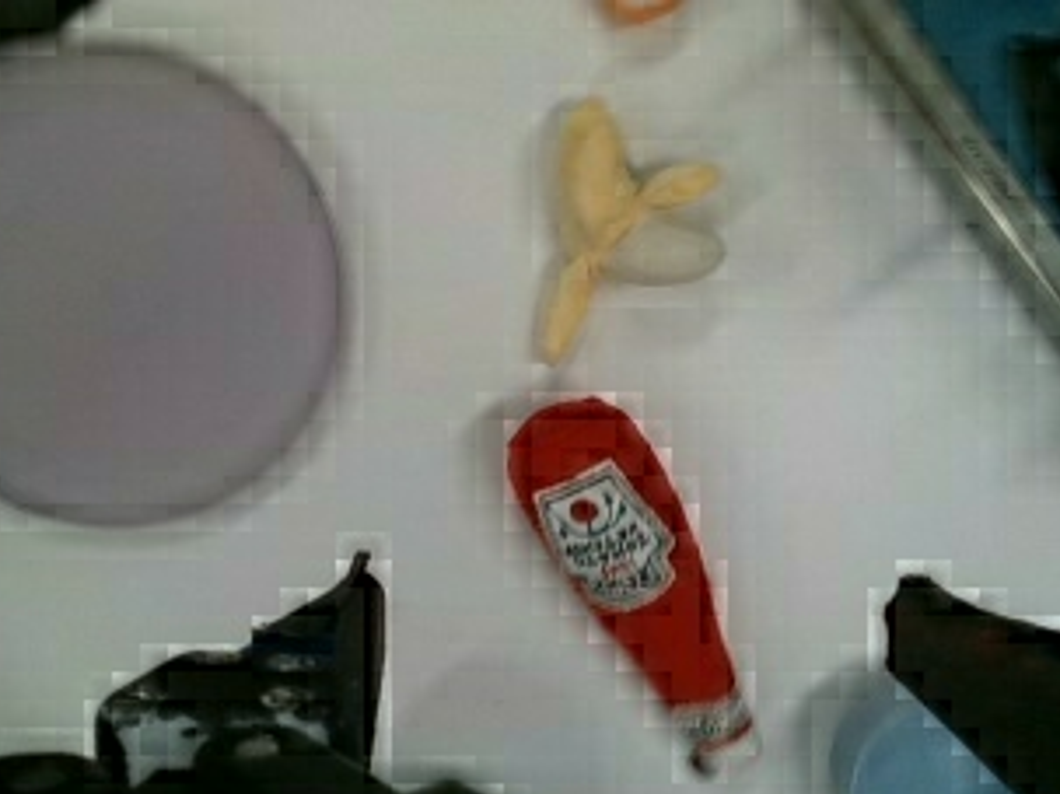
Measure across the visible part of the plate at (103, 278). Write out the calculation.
Actual size: about 23.1 cm
Edges: (106, 47), (106, 522)
Apparent size = 522 - 47 = 475 px
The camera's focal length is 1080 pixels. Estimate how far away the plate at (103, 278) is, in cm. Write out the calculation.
Distance = focal length * actual size / apparent size = 1080 * 23.1 / 475 = 52.5 cm
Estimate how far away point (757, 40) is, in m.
0.541
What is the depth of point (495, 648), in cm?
56.6
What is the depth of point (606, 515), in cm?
52.7
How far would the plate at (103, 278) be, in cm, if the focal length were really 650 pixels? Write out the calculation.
Distance = focal length * actual size / apparent size = 650 * 23.1 / 475 = 31.6 cm
